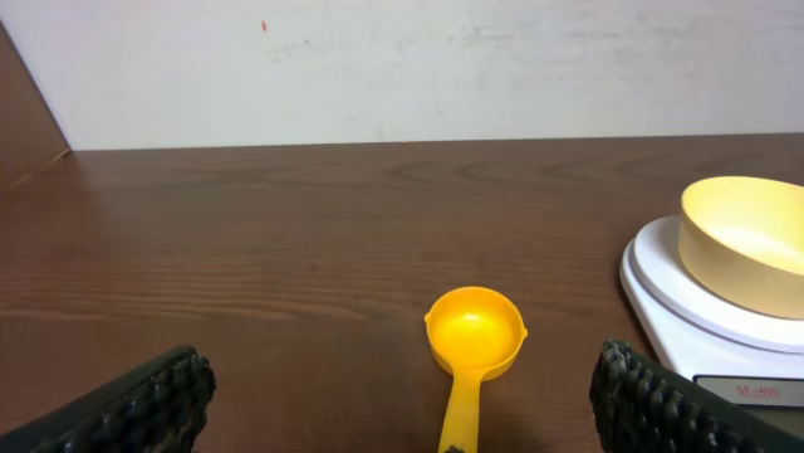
How far do I shift left or right to line up with the scale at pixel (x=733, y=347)? Answer in a sentence.
The horizontal offset in the image from the tool tip to the scale is 20.5 cm to the right.
How far forward along the gripper's pointing direction does the pale yellow bowl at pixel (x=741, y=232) sit relative to the gripper's fingertips? Answer in a sentence.
The approach-axis offset between the TCP and the pale yellow bowl is 21.1 cm.
Would you say the pale yellow bowl is left or right of the gripper? Answer in a sentence.
For alignment with the pale yellow bowl, the direction of travel is right.
